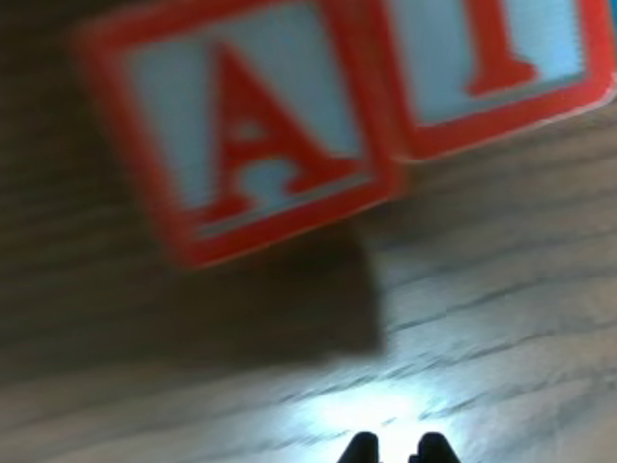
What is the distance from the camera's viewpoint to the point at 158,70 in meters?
0.07

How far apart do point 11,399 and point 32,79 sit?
0.179 ft

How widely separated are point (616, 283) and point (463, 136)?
0.200 feet

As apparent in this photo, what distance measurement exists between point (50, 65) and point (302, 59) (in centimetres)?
4.8

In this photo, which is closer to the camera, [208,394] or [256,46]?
[256,46]

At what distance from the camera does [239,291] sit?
108mm

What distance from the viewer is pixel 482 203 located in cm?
10.6

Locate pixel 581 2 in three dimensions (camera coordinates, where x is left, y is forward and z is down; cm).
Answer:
(-3.3, 7.0, -2.8)

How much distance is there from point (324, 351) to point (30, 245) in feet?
0.17

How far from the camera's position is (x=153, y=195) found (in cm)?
7.4

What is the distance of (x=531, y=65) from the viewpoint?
71 millimetres

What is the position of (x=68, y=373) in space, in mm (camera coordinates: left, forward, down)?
(41, 110, 25)

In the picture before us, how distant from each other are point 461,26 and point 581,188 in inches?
2.03

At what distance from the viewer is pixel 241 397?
0.370ft

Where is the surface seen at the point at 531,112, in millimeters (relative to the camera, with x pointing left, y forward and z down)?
(-28, 73, -15)

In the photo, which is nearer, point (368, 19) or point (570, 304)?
point (368, 19)

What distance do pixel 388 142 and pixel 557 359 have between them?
0.225ft

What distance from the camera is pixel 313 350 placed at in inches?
4.38

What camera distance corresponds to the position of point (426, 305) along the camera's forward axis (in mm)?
110

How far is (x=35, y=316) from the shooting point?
0.11 m
